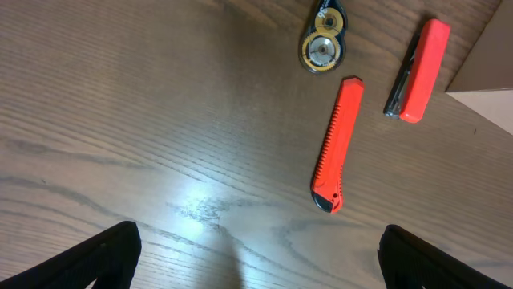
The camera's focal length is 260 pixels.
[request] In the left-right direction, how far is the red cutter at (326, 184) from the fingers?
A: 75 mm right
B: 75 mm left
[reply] A
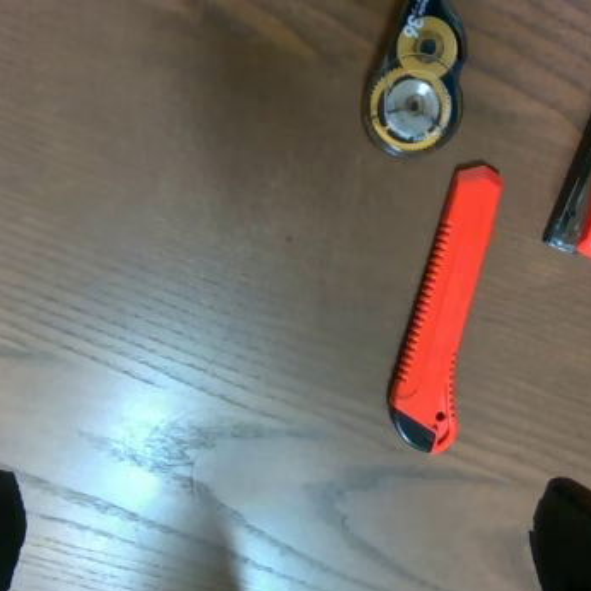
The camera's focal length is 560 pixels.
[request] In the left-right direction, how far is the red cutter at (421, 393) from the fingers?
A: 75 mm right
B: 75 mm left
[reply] A
